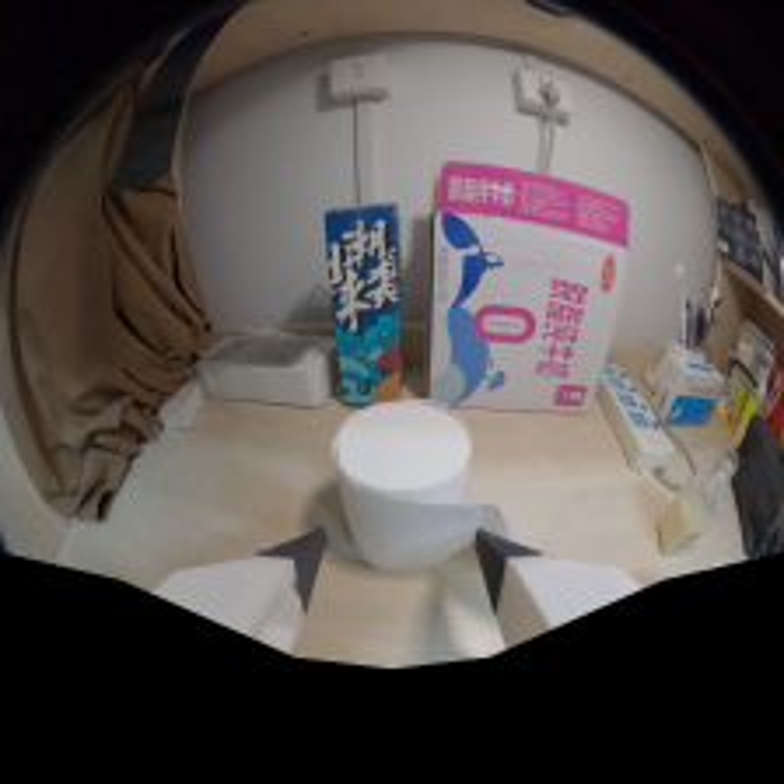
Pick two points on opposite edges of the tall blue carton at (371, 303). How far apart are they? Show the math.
Actual size ≈ 6.9 cm
Opposite edges: (335, 305), (402, 302)
Apparent size = √((402 - 335)² + (305 - 302)²) = 67 px
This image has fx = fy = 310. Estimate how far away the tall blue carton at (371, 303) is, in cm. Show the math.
Depth = focal length × actual size / apparent size = 310 × 6.9 / 67 = 31.9 cm
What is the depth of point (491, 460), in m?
0.302
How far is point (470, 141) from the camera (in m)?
0.325
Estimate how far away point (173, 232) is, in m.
0.276
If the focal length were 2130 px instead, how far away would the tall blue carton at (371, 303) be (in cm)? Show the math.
Depth = focal length × actual size / apparent size = 2130 × 6.9 / 67 = 219.4 cm
